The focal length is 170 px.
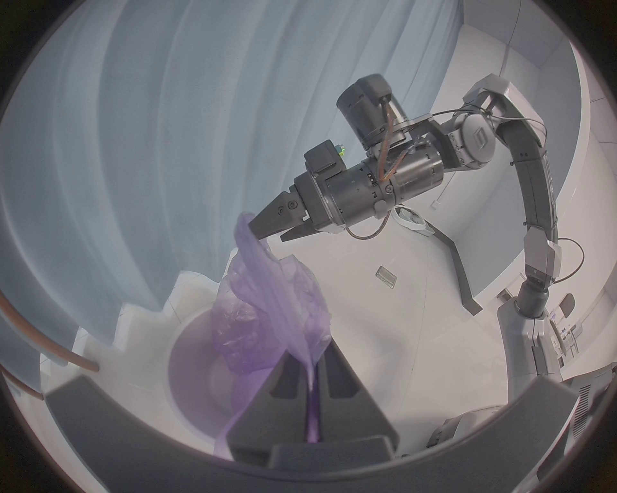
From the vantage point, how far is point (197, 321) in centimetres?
20.6

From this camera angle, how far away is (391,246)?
1.079m

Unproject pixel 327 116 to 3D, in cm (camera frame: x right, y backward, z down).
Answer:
(6.0, -44.3, -41.2)

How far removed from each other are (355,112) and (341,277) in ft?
2.153

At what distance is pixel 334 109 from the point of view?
1.415 feet

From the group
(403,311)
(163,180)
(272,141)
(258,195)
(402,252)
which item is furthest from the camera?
(402,252)

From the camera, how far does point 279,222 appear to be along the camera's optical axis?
0.162 meters

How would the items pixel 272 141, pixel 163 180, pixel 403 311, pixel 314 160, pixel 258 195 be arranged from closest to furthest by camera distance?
pixel 314 160, pixel 163 180, pixel 272 141, pixel 258 195, pixel 403 311

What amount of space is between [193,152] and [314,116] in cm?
38.0

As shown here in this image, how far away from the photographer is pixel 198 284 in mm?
477

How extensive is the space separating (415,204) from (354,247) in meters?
1.287

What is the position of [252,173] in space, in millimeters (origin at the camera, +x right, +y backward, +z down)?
(-154, -420, -201)

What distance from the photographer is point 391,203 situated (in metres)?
0.157

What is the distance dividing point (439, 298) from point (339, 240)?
2.373 feet

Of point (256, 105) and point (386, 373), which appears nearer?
point (256, 105)

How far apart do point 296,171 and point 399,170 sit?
49.2cm

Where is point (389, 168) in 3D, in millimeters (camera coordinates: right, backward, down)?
(78, -142, -76)

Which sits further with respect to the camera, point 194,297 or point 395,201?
point 194,297

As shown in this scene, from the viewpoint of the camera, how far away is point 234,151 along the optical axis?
338 mm

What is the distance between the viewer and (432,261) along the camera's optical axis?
114.1cm

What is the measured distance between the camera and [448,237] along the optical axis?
1.559 meters

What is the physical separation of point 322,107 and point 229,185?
1.202 feet
